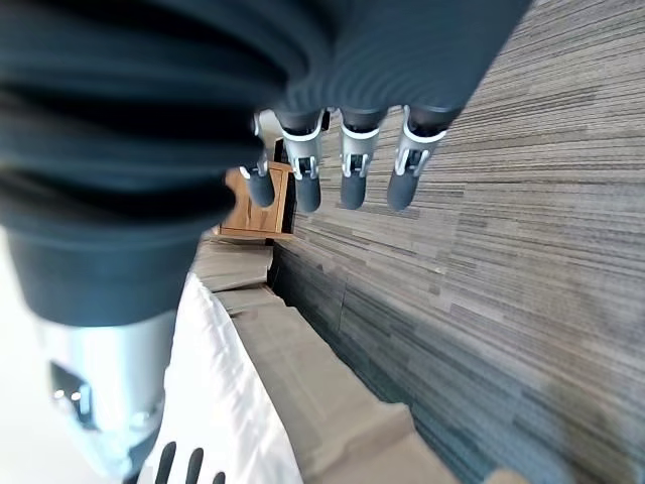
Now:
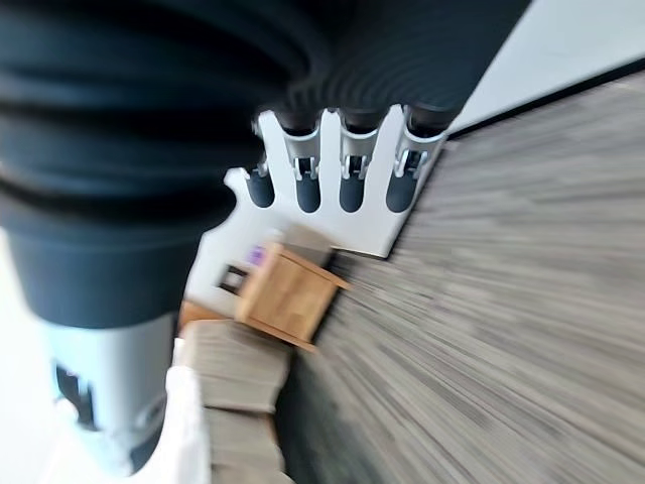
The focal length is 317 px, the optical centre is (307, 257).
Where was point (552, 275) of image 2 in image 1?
hidden
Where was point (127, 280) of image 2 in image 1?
on the gripper
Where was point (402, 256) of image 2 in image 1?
[335, 121]
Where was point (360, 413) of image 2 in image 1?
[337, 260]
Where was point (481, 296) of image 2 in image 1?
[398, 122]
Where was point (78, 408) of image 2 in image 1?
on the gripper
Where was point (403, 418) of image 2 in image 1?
[366, 245]
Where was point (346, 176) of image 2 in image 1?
on the gripper
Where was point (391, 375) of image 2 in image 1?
[351, 220]
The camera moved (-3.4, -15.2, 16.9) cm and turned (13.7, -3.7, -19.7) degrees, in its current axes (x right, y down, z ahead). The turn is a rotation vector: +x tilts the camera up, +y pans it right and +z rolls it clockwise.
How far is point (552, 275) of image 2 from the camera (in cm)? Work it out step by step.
Match in image 1: hidden, so can't triangulate
Depth by eye ≈ 70.3 cm
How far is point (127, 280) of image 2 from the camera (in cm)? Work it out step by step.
Match in image 1: it moves with the camera, so can't triangulate
Depth by eye ≈ 6.7 cm
